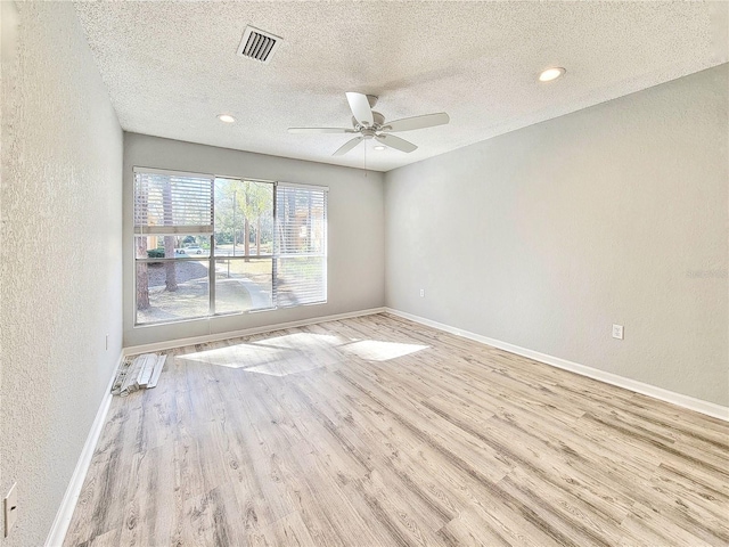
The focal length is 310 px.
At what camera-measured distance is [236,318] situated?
4363 millimetres

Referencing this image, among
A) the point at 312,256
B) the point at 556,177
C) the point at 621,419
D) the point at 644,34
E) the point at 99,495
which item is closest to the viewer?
the point at 99,495

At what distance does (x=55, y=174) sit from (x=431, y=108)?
278 cm

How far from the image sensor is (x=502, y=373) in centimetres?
312

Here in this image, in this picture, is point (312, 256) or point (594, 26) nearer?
point (594, 26)

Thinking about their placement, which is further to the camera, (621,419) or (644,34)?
(621,419)

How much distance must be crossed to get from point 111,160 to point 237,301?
7.31 feet

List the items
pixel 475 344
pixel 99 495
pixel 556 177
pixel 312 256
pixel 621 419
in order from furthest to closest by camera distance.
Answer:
pixel 312 256 > pixel 475 344 > pixel 556 177 > pixel 621 419 > pixel 99 495

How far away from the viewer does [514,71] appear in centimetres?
231

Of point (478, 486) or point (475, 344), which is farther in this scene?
point (475, 344)

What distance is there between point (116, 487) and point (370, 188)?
16.1ft

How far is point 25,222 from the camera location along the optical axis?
1.12 meters

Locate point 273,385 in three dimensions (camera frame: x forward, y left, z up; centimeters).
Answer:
(287, 84, -104)

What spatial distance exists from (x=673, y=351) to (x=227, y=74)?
4.13 meters

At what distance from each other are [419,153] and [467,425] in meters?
3.61

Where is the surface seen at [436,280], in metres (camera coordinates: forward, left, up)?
(4.73, -1.10, -0.11)

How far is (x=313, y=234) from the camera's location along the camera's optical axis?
5039mm

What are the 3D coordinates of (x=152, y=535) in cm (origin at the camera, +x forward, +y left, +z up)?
(139, 95, -117)

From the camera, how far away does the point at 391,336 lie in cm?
436

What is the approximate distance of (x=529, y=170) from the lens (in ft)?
11.4

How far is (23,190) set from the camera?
1.10m

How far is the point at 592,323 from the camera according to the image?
9.78 feet

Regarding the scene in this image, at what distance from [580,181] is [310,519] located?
11.5 ft
